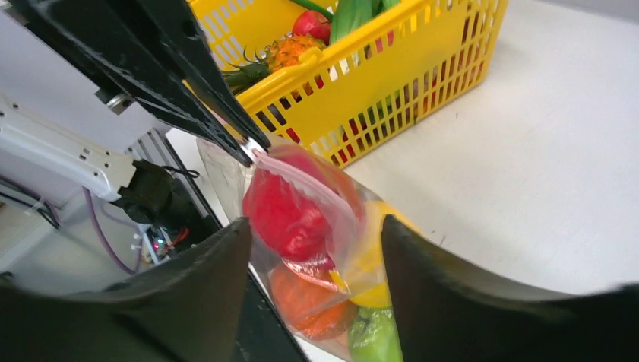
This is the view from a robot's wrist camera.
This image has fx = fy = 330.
**Question:** Point to the little toy pineapple, then give the depth in millimeters. Write 'null' for anything that's not in the picture.
**Answer:** column 289, row 52, 494 mm

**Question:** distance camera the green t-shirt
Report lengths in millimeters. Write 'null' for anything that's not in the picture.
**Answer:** null

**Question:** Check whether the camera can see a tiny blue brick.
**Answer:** nope

